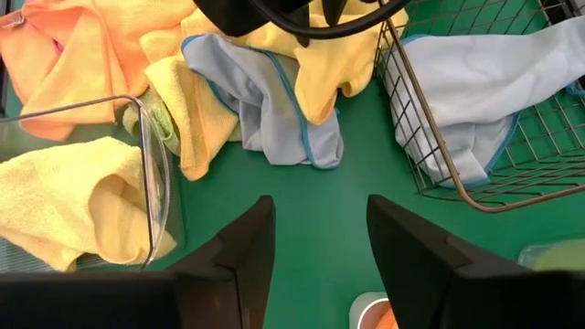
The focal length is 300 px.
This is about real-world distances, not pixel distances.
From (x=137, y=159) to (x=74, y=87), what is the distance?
18.0 cm

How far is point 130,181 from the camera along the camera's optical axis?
24.8 centimetres

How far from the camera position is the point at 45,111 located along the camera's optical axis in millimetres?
333

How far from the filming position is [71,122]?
34.8 cm

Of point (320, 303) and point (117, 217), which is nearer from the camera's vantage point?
point (117, 217)

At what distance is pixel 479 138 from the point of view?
0.327 m

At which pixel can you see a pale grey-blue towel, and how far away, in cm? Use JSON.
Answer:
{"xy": [484, 83], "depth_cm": 32.3}

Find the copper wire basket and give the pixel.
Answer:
[475, 184]

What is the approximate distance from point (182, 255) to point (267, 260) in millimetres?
279

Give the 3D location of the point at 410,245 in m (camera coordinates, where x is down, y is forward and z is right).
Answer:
(0.019, 0.072, 0.029)

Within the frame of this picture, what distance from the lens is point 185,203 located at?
1.141ft

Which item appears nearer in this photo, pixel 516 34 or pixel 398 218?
pixel 398 218

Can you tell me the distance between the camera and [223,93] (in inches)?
13.44

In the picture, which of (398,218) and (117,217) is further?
(117,217)

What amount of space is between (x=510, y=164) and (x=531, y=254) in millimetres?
103

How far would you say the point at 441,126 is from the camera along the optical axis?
0.313 metres

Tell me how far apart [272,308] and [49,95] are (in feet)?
1.178

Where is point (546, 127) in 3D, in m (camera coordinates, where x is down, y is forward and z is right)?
(-0.046, 0.356, 0.307)

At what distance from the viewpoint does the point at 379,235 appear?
0.092 m
